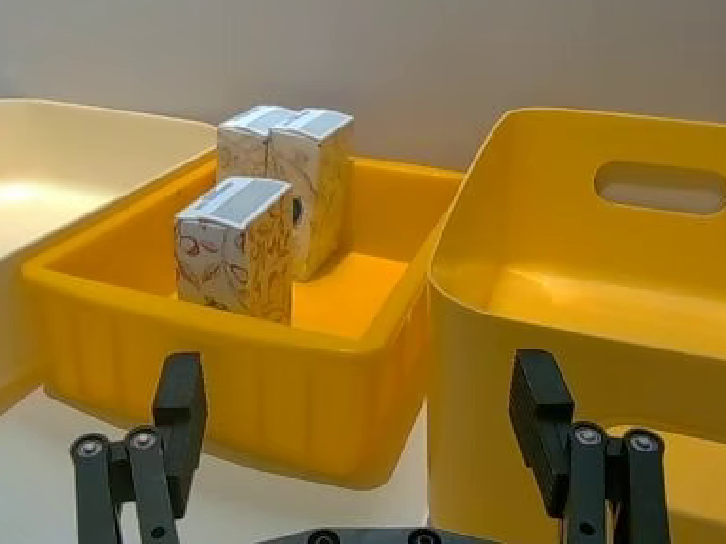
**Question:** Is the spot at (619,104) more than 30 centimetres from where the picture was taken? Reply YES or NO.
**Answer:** YES

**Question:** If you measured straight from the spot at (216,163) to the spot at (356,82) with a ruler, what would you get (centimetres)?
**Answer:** 11.4 centimetres

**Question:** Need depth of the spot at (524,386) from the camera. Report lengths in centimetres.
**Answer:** 16.6 centimetres

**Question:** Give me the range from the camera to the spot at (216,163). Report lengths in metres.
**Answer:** 0.491 metres

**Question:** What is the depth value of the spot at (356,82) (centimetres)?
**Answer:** 51.7 centimetres

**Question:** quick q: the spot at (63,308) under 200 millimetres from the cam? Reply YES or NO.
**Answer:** NO

